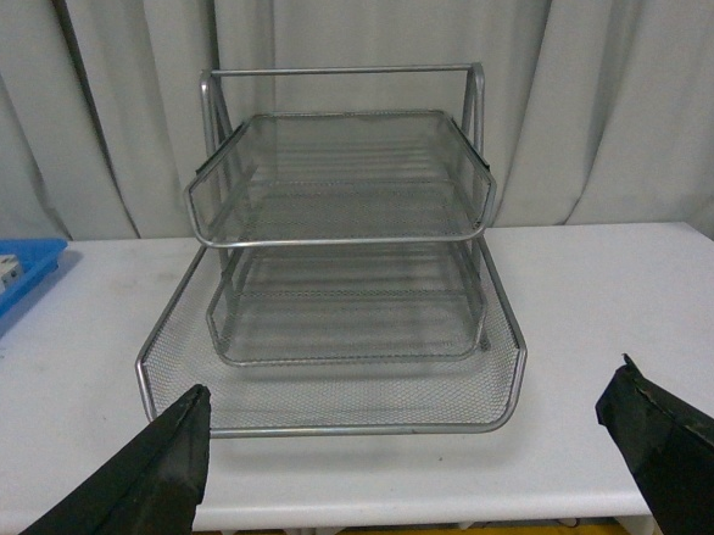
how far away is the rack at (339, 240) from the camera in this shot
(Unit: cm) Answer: 39.0 cm
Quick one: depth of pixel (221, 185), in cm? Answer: 52.2 cm
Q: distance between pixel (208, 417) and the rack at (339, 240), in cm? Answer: 29.7 cm
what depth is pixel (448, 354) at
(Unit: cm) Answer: 47.2 cm
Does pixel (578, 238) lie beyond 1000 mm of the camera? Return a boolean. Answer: False
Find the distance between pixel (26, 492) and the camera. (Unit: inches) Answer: 14.7 in
